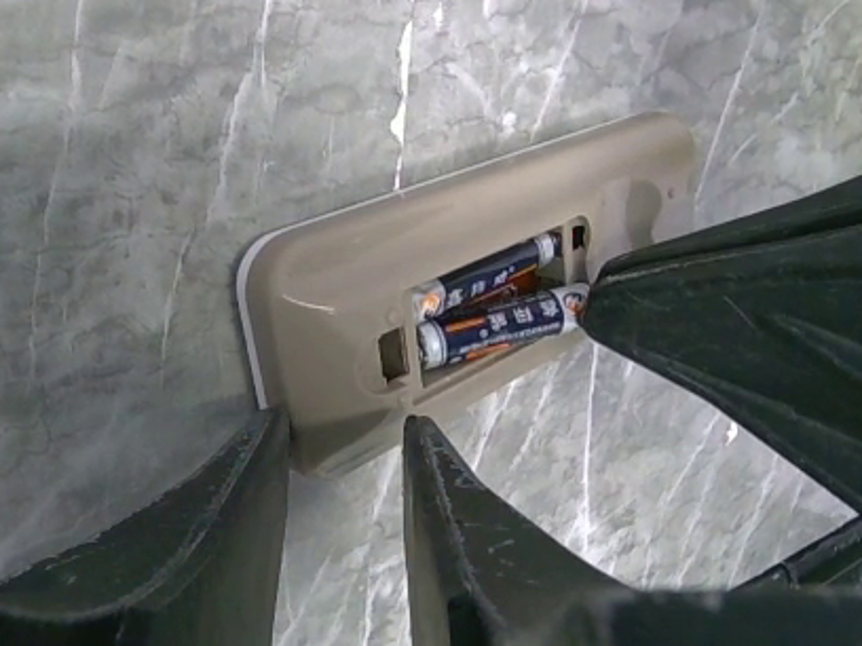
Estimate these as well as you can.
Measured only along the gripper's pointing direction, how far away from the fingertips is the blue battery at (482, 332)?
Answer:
The approach-axis offset between the TCP and the blue battery at (482, 332) is 0.023 m.
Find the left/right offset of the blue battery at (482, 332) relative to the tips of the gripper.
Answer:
The side offset from the fingertips to the blue battery at (482, 332) works out to 0.026 m to the right.
